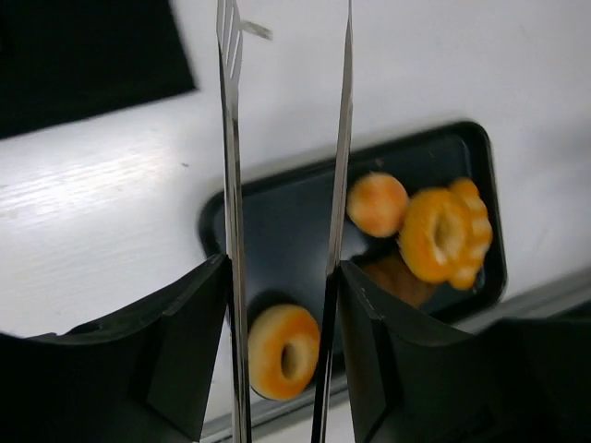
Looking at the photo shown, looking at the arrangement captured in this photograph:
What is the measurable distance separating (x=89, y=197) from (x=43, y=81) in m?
0.100

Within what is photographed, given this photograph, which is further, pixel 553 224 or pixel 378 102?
pixel 553 224

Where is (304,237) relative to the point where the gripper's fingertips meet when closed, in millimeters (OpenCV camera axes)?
(15, -3, 243)

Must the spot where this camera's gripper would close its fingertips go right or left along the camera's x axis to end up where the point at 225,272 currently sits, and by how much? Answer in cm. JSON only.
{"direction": "left", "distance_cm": 2.2}

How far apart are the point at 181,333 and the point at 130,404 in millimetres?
27

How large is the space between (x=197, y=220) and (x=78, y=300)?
134 mm

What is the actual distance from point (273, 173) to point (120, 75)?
16.1 cm

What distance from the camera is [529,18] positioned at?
42.4 centimetres

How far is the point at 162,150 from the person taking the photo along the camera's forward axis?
1.111ft

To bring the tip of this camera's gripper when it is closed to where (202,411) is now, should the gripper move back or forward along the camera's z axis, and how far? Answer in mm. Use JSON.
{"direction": "back", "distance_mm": 35}

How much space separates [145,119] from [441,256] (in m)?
0.317

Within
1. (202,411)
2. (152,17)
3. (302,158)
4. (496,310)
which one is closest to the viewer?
(202,411)

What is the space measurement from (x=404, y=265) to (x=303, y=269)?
0.110 meters

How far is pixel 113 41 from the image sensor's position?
0.303 meters

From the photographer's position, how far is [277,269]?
390mm

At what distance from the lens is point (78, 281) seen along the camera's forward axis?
33.8 cm

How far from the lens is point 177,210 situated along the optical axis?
35.2cm

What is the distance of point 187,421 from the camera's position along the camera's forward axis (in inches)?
3.89

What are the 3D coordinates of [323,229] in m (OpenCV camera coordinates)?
(0.031, 0.005, 0.397)

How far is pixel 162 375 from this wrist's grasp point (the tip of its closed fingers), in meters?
0.075

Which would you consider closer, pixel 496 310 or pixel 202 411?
pixel 202 411

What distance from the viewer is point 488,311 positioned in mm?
480

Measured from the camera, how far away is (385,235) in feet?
1.366

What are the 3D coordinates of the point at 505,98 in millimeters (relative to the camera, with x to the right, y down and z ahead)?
(254, -153, 434)

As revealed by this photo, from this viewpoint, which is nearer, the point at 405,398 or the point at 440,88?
the point at 405,398

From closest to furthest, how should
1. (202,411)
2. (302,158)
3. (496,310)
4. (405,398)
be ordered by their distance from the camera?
(405,398), (202,411), (302,158), (496,310)

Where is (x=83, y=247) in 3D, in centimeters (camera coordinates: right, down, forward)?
(-19.7, 2.1, 33.4)
